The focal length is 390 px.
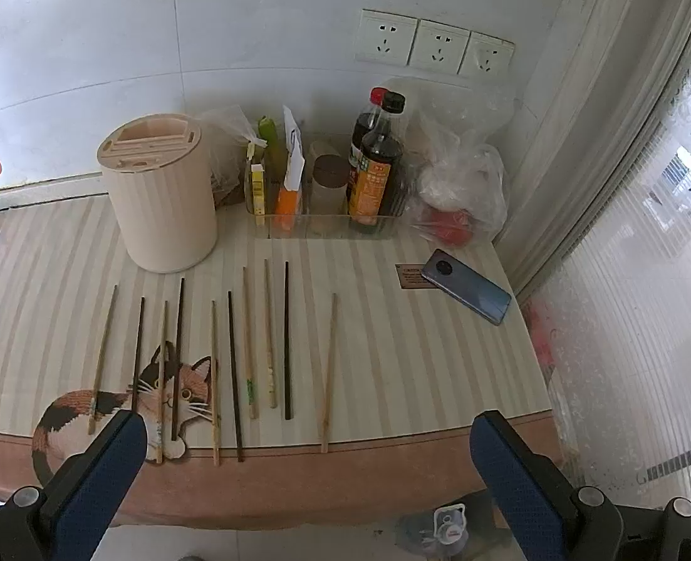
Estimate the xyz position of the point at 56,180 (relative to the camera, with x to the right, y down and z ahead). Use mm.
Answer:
(-515, -191, 537)

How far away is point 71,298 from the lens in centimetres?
45.9

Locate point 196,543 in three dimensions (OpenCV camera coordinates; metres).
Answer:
(-0.405, 0.739, 0.843)

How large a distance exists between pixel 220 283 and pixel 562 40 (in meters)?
0.638

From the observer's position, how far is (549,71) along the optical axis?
485mm

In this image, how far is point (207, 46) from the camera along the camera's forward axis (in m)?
0.436

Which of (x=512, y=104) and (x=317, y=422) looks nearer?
(x=317, y=422)

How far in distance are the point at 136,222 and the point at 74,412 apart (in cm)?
25.4

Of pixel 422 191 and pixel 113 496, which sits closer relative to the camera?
pixel 113 496

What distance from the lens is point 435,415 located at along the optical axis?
18.10 inches

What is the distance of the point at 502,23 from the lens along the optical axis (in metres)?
0.448

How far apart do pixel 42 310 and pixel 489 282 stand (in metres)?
0.695

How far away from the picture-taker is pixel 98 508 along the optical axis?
0.068m

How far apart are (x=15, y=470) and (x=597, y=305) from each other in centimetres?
88.1

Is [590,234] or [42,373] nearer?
[42,373]

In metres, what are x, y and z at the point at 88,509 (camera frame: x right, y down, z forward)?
(-0.059, 0.054, 0.064)

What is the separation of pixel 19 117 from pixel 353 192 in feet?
1.867

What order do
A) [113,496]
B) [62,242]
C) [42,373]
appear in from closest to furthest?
1. [113,496]
2. [42,373]
3. [62,242]

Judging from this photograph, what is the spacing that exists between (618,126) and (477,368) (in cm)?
41.5

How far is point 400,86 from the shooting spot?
0.532 metres

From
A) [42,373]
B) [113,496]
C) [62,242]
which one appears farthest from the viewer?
[62,242]

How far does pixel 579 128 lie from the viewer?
465 mm

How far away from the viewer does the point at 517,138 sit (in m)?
0.594
